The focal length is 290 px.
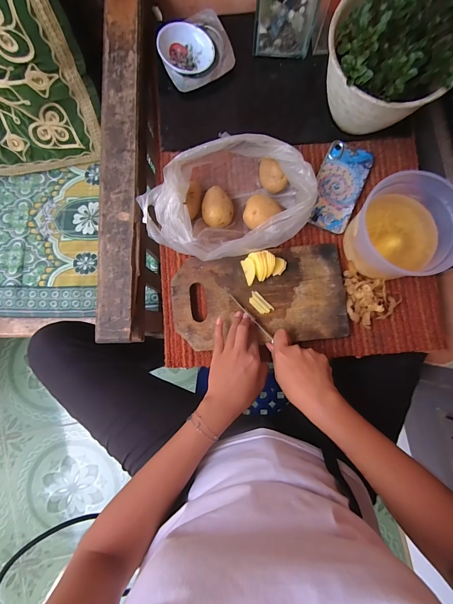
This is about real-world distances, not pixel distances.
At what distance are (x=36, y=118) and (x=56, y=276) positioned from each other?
342 mm

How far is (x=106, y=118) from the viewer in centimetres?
47.9

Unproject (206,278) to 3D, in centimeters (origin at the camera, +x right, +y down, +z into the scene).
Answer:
(-3.3, -3.8, 47.7)

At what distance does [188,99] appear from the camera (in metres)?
0.528

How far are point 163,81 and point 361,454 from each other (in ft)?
2.123

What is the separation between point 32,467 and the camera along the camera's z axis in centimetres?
96.6

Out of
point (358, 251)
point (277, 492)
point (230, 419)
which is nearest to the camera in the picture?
point (277, 492)

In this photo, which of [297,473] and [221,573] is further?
[297,473]

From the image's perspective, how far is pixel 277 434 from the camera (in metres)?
0.384

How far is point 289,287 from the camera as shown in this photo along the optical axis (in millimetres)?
474

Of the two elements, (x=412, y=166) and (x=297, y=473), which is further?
(x=412, y=166)

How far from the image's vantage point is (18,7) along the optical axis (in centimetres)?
46.2

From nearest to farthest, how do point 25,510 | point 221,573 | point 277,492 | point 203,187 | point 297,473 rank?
point 221,573, point 277,492, point 297,473, point 203,187, point 25,510

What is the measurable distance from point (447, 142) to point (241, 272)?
16.02 inches

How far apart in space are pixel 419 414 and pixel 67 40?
1.151 metres

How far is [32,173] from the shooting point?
0.749 m

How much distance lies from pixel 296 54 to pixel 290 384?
1.809 feet

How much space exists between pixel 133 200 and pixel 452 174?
523mm

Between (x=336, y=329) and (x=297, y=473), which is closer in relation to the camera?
(x=297, y=473)

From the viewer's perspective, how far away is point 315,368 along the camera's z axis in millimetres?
384

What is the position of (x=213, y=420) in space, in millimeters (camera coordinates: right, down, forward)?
(-16, 149, 368)

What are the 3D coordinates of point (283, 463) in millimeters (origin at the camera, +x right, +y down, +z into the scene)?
(64, 183, 331)

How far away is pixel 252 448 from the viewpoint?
1.157 ft
